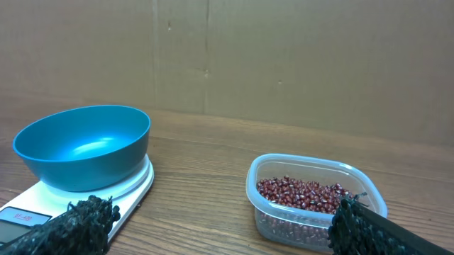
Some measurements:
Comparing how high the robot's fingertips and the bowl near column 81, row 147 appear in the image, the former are lower.
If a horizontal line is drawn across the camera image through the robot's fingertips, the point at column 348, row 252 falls below it.
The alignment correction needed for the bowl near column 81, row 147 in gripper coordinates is 9.4 in left and 4.6 in down.
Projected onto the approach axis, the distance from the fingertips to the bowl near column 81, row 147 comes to 10.0 in.
